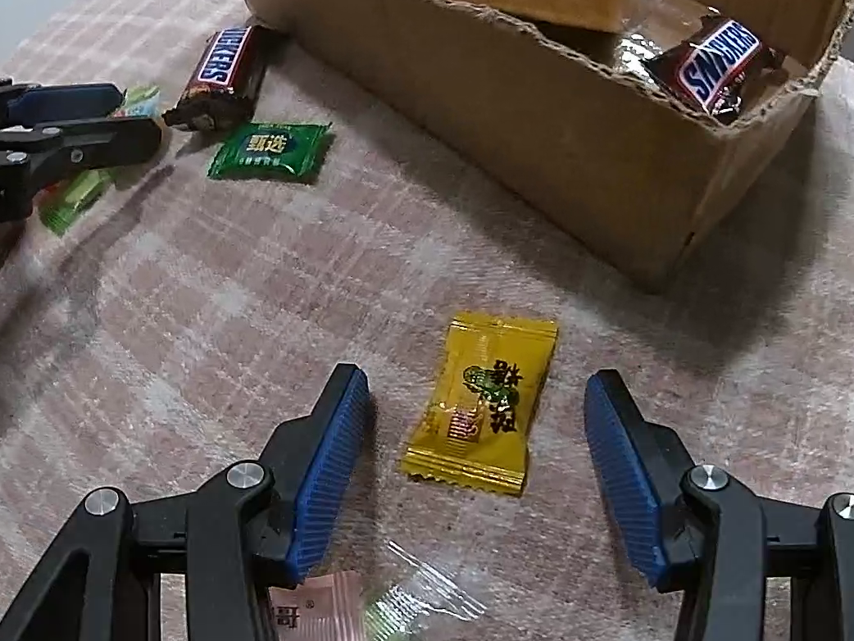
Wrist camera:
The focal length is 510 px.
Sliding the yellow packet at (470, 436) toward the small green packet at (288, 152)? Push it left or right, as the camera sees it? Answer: left
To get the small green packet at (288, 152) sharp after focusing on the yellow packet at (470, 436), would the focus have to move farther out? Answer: yes
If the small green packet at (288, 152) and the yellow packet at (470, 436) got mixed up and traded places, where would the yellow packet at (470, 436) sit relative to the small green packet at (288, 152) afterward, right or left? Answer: left
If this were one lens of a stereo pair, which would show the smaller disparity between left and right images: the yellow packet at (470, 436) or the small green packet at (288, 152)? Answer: the small green packet
